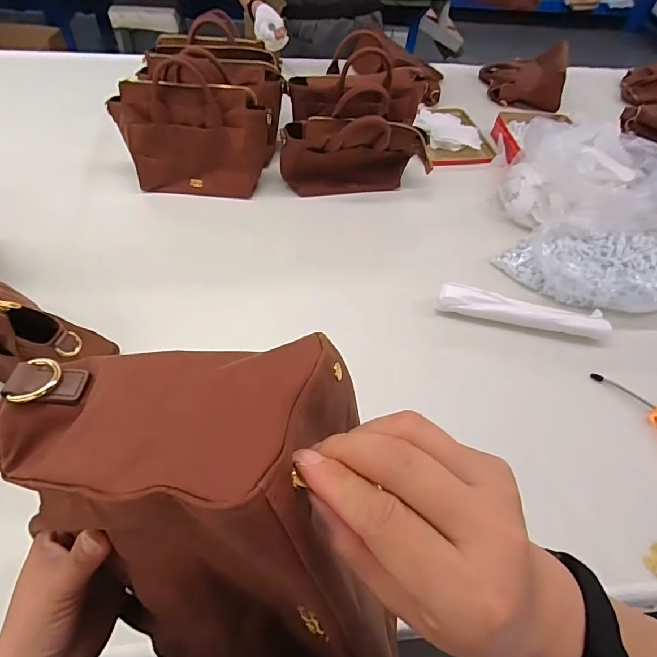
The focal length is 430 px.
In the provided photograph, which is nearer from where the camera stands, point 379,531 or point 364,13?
point 379,531

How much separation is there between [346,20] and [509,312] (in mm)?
1141

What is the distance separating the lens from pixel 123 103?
81.3 centimetres

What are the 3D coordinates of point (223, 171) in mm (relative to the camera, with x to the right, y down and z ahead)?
(-223, -333, 900)

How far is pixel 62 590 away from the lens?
25.7 centimetres

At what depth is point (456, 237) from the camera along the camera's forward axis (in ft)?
2.785

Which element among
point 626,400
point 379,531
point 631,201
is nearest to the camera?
point 379,531

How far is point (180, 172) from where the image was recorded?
0.899 metres

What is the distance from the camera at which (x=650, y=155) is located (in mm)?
909

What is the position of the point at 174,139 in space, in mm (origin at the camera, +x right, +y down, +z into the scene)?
(-307, -376, 847)

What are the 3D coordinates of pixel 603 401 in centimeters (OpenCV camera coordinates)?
(45.3, 12.0, 70.0)

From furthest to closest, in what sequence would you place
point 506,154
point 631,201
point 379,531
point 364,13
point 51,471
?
point 364,13 > point 506,154 > point 631,201 > point 51,471 > point 379,531

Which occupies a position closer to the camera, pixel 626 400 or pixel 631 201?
pixel 626 400

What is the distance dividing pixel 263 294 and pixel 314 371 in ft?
2.118

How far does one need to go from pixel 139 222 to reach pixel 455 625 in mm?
911

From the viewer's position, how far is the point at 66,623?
260mm

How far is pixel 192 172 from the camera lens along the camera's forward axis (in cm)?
90.2

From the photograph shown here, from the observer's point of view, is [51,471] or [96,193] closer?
[51,471]

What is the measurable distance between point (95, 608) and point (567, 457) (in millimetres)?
697

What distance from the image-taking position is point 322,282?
0.844 meters

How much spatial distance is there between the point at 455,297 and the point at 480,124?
0.698m

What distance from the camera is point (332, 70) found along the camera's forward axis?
36.98 inches

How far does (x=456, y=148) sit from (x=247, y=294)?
68.5 centimetres
